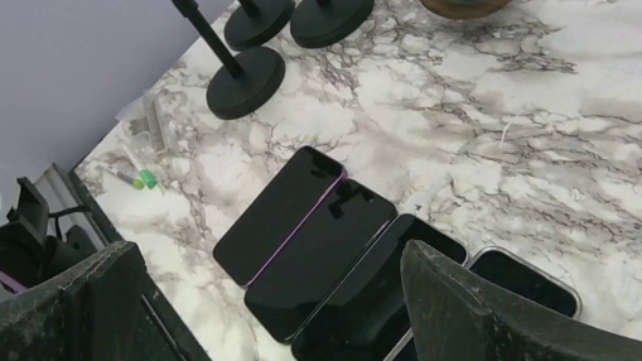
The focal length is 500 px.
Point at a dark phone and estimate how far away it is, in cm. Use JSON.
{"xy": [493, 265], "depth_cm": 34.0}
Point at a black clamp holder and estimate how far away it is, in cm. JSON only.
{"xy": [337, 6], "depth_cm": 60.6}
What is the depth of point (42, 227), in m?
0.50
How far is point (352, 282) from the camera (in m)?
0.39
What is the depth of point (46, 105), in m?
0.75
